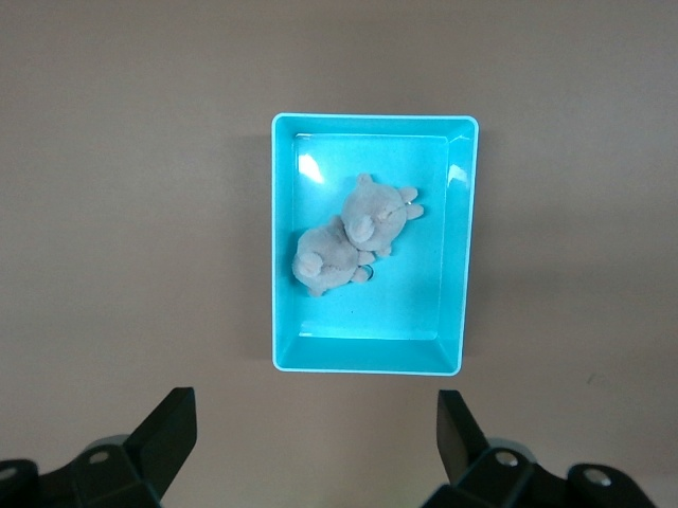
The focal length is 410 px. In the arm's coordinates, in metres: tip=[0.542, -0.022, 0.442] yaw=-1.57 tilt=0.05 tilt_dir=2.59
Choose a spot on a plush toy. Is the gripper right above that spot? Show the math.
Plush toy: at (377, 211)
Where the gripper would land: (341, 268)
Offset right in the image: about 0.047 m
Offset up in the image: about 0.075 m
Image right, in the arm's axes = (cos(yaw), sin(yaw)) = (cos(-1.57), sin(-1.57)) = (0.001, -1.000)
Image up, in the arm's axes = (-sin(yaw), cos(yaw)) = (1.000, 0.001)
Move = offset right * image right + offset up * image up = 0.047 * (0.001, -1.000) + 0.075 * (1.000, 0.001) = (0.075, -0.047) m
Target = tip + move = (0.542, -0.022) + (0.075, -0.047) = (0.617, -0.069) m
Distance to move = sqrt(0.075^2 + (-0.047)^2) = 0.089 m
Lined up (within 0.02 m)? 0.089 >= 0.02, so no
